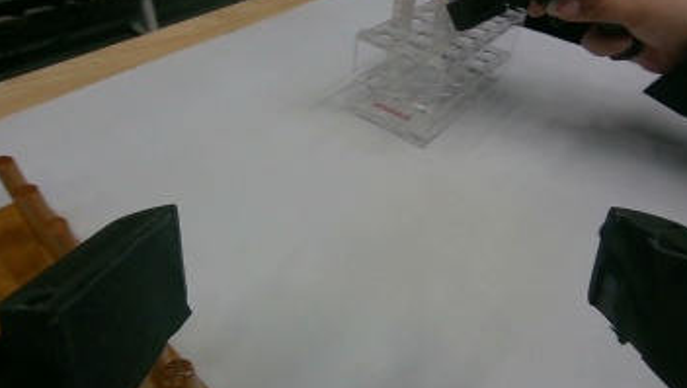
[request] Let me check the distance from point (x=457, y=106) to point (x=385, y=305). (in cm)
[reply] Close to 23.5 centimeters.
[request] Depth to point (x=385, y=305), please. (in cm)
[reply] Its depth is about 24.3 centimeters.
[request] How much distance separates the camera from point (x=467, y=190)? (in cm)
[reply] Point (x=467, y=190) sits about 31.9 centimeters away.
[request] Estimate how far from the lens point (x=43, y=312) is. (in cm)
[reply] Approximately 5.4 centimeters.
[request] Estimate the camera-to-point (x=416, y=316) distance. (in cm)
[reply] Its depth is about 23.8 centimeters.
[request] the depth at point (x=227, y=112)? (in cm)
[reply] Maybe 37.1 centimeters.
